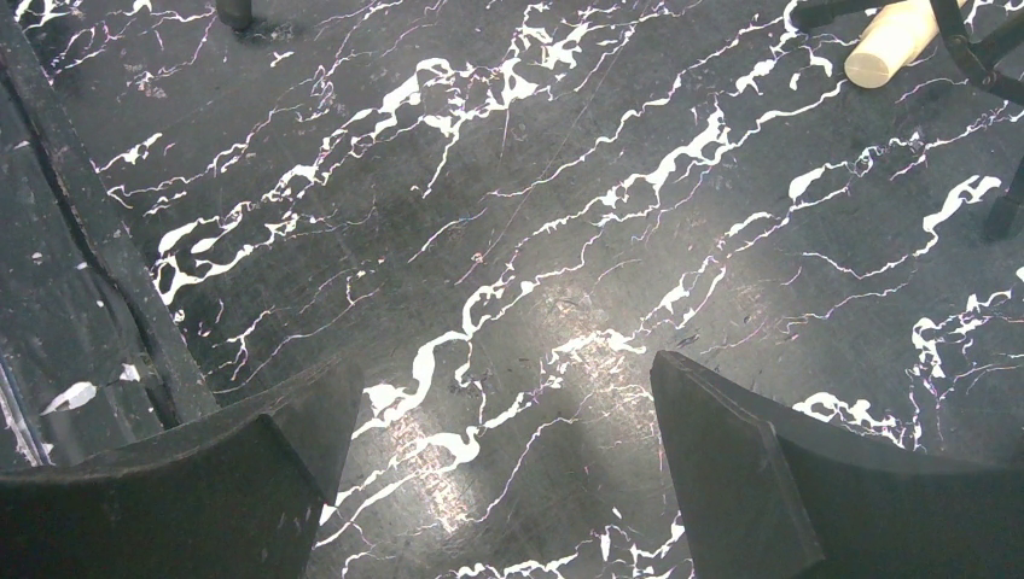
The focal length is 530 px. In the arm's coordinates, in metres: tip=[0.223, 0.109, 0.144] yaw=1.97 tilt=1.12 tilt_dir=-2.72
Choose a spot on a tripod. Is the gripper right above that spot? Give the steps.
Tripod: at (979, 54)
Going straight down, the gripper lands at: (516, 390)
Offset right in the picture ≈ 0.253 m
Offset up in the picture ≈ 0.173 m
Picture right, in the arm's axes = (cos(yaw), sin(yaw)) = (cos(1.97), sin(1.97)) = (-0.389, 0.921)
Picture up, in the arm's axes = (-sin(yaw), cos(yaw)) = (-0.921, -0.389)
Move = offset right × picture right + offset up × picture up = 0.253 × (-0.389, 0.921) + 0.173 × (-0.921, -0.389) = (-0.258, 0.166) m
Target = tip + move = (0.223, 0.109) + (-0.258, 0.166) = (-0.035, 0.275) m
Length of the move = √((-0.258)² + 0.166²) = 0.307 m
Lined up (within 0.02 m)? 0.307 ≥ 0.02, so no
